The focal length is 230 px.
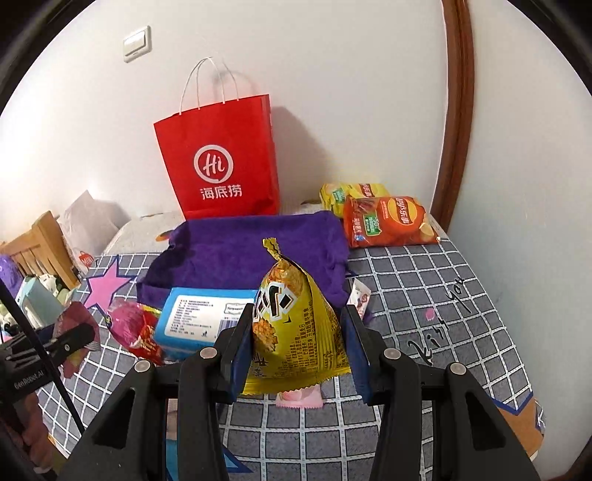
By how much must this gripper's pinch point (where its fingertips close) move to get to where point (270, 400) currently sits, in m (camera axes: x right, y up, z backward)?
(-0.037, -0.137, -0.094)

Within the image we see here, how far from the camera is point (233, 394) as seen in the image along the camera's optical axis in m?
0.06

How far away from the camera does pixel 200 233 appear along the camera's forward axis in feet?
1.50

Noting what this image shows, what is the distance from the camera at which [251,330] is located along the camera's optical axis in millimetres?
98

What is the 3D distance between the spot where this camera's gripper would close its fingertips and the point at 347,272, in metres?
0.25

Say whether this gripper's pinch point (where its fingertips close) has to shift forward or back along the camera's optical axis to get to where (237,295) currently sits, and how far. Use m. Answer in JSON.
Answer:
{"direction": "forward", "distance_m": 0.145}

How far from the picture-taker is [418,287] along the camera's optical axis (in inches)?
13.25

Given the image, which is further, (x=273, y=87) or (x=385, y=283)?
(x=273, y=87)

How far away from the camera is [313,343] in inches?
3.78

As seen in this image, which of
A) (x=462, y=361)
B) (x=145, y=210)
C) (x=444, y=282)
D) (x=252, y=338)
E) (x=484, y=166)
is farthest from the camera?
(x=145, y=210)

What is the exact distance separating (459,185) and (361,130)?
315 mm

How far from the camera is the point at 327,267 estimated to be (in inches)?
14.59

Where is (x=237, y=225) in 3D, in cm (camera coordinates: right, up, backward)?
(-13.2, 5.4, -45.7)

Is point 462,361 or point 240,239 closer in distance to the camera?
point 462,361

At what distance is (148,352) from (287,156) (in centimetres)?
49.1

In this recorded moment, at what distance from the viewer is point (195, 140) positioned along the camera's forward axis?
1.180 feet

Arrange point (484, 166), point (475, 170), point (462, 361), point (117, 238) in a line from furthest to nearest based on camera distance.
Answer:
point (117, 238)
point (475, 170)
point (484, 166)
point (462, 361)

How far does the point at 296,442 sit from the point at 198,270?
32.6 cm

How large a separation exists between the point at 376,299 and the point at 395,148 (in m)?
0.40

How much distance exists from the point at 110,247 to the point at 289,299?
2.124 feet

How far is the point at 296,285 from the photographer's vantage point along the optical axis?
0.323 feet

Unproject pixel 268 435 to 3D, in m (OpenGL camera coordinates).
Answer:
(-0.036, -0.199, -0.186)

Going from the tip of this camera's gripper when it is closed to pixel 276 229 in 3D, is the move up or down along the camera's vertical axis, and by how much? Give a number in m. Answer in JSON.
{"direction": "up", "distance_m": 0.080}

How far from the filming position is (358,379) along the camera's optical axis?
76mm

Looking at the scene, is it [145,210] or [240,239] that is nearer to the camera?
[240,239]

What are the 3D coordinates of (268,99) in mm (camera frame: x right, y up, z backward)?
(-66, 305, -378)

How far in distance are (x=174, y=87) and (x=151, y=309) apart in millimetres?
486
